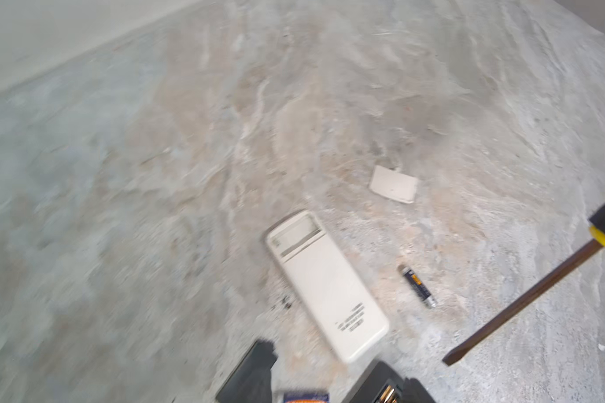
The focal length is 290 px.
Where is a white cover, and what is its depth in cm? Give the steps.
Location: (395, 184)
Opposite edges: (371, 178), (416, 192)
Size in the image = √((416 − 371)² + (192 − 178)²) = 47 px
True size ≈ 5.3 cm
Depth = focal length × true size ÷ size in the image = 290 × 5.3 ÷ 47 = 32.7 cm
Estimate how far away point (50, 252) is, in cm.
28.1
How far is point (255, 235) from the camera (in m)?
0.300
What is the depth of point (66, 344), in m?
0.253
